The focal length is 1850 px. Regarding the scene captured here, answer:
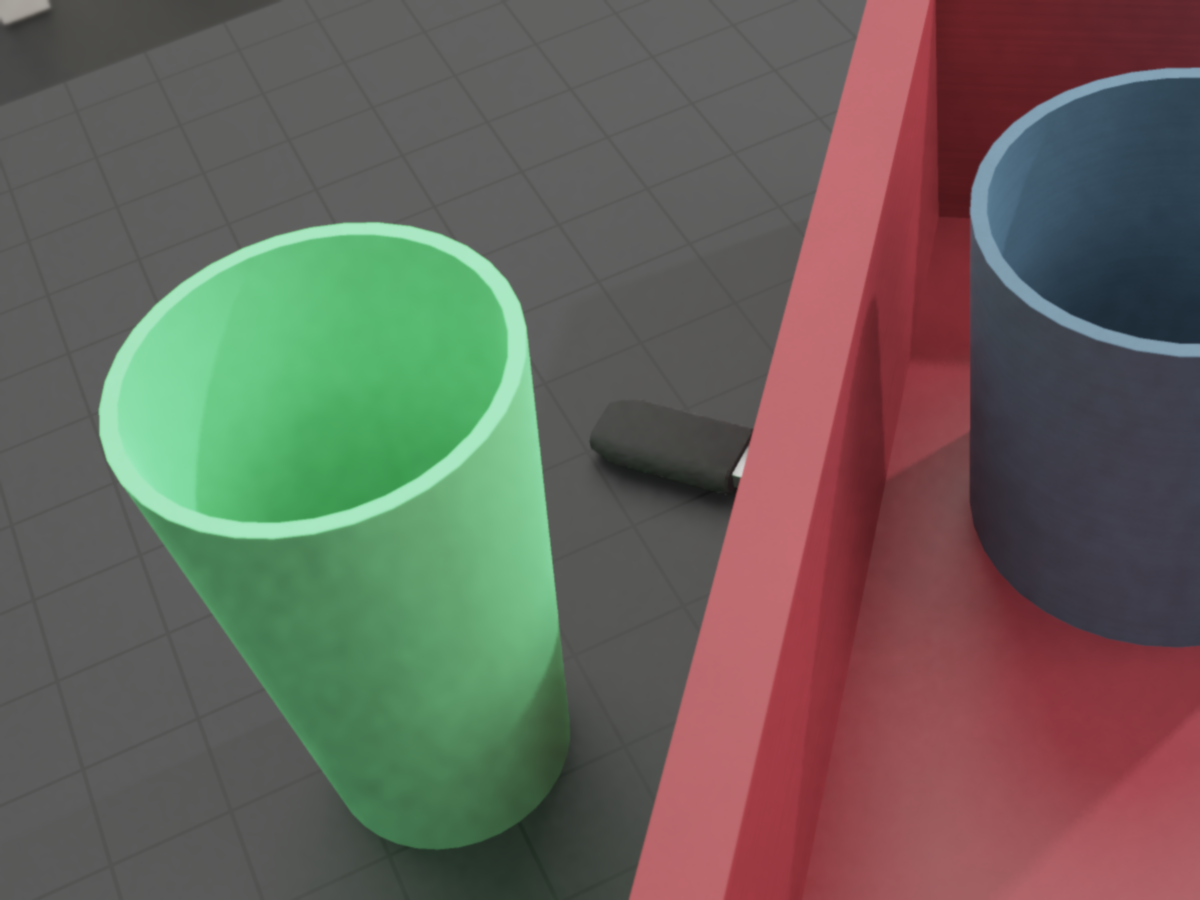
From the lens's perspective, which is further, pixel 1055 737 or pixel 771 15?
pixel 771 15

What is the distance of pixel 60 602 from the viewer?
43.1 cm

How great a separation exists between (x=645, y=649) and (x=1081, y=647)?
91 mm

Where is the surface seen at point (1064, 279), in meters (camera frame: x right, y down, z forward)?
(0.100, -0.037, 0.399)

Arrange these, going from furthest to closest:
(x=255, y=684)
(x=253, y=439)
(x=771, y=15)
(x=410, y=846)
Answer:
(x=771, y=15) > (x=255, y=684) > (x=410, y=846) > (x=253, y=439)

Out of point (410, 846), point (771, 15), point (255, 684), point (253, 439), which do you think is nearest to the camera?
point (253, 439)

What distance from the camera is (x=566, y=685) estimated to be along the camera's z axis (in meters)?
0.394

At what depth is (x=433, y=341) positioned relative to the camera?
339mm

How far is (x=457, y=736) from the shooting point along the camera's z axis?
13.33 inches

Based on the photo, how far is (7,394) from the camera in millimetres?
482

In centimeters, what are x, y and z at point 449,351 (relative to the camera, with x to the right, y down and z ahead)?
(-2.8, -1.8, 33.9)

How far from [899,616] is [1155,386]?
89mm

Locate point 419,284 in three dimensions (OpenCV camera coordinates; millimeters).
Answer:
(-32, -30, 331)

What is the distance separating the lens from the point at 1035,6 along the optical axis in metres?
0.417

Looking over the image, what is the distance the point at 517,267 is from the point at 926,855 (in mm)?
202

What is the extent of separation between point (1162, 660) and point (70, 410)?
274mm

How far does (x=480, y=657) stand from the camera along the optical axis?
32.5cm

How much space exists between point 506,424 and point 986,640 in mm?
137

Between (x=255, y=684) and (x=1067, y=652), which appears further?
(x=255, y=684)

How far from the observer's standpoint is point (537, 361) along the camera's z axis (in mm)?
461

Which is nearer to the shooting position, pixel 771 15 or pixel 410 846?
pixel 410 846

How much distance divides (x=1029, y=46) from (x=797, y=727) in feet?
0.608

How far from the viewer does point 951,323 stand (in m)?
0.445
